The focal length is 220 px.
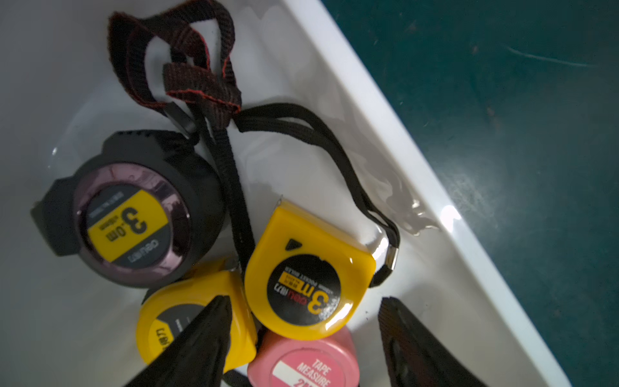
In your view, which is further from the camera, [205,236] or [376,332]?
[376,332]

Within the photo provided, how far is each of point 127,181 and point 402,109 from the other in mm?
125

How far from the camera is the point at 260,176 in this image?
114 mm

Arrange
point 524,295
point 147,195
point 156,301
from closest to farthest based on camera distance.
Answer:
point 147,195 < point 156,301 < point 524,295

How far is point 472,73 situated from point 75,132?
19.9cm

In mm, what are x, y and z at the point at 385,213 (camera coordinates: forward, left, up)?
(117, -43, -13)

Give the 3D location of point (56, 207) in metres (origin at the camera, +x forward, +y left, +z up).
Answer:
(0.087, 0.101, -0.007)

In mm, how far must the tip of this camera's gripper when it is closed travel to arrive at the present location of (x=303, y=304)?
10

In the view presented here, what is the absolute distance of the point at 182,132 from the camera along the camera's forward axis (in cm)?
10.7

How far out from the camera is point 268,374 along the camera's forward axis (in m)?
0.121

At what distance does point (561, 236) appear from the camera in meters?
0.125

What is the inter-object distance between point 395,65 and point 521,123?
2.84 inches

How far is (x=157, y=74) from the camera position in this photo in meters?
0.104

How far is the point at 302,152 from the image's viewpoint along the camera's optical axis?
0.366ft

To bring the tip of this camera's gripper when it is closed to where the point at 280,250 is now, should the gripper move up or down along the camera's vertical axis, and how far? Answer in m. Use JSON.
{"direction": "up", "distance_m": 0.023}

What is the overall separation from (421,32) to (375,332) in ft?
0.519

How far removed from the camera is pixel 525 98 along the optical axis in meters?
0.108

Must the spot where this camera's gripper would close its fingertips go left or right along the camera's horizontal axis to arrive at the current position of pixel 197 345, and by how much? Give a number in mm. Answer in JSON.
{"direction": "left", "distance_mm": 35}

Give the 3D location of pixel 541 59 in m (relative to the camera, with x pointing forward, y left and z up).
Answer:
(0.104, -0.113, 0.058)

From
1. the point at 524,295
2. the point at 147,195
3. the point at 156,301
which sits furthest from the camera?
the point at 524,295

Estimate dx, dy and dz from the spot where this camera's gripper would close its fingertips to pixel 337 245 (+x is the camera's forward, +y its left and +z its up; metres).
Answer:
(0.008, -0.014, 0.025)

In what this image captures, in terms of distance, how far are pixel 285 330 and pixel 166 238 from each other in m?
0.069

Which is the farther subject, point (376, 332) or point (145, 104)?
point (376, 332)

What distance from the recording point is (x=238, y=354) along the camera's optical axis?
11.2cm

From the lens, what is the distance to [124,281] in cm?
9.3
